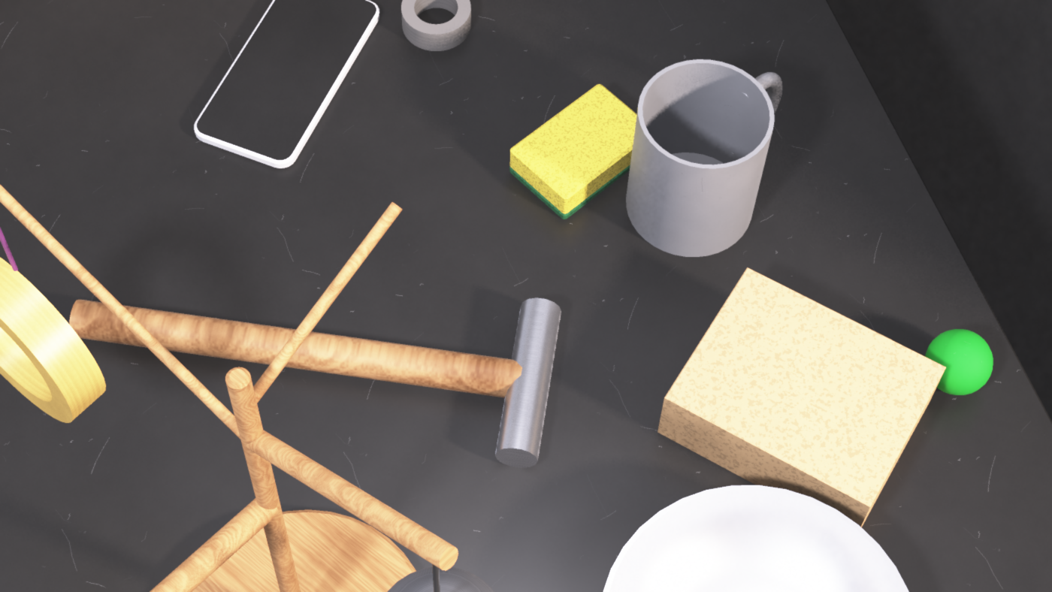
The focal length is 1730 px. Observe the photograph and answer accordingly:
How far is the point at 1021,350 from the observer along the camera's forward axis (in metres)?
1.600

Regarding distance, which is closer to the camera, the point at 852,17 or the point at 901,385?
the point at 901,385

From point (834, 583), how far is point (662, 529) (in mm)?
109

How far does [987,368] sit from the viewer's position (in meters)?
1.099

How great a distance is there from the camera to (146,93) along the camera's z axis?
1.237m

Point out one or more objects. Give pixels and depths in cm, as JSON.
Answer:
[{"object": "mug", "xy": [702, 132], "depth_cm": 119.5}, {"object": "ball", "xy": [961, 360], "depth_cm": 109.3}]

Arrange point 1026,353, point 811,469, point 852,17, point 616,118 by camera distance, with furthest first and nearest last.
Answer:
1. point 852,17
2. point 1026,353
3. point 616,118
4. point 811,469

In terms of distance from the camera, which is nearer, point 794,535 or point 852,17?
point 794,535

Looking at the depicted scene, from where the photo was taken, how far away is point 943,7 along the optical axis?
5.176ft

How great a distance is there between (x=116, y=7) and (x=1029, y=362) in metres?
0.872

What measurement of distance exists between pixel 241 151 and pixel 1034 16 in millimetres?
667

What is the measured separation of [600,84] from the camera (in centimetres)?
121.9

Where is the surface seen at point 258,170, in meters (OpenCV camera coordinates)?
(-0.187, -0.087, 1.205)

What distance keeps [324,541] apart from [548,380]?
176 millimetres

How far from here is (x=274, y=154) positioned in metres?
1.202

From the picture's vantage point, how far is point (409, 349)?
1.105 meters

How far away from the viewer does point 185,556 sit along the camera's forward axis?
105.4 cm

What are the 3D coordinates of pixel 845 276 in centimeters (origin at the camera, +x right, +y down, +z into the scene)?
(21.7, -1.3, 117.1)
